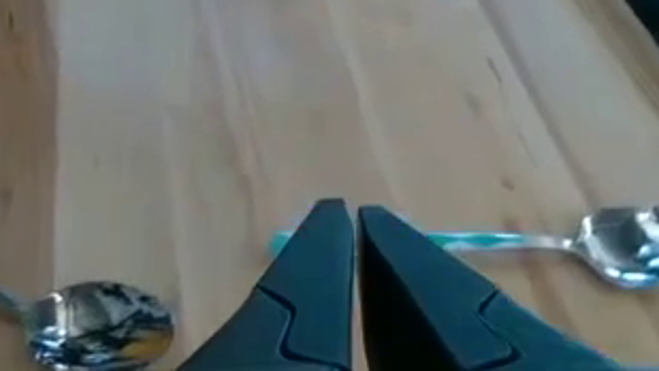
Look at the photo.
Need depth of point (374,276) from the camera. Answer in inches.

3.4 in

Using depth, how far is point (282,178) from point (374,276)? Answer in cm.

20.7 cm

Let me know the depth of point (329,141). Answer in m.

0.306 m

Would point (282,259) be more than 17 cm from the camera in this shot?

no

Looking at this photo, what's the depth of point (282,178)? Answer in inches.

11.4 in

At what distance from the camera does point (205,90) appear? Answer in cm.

30.9 cm

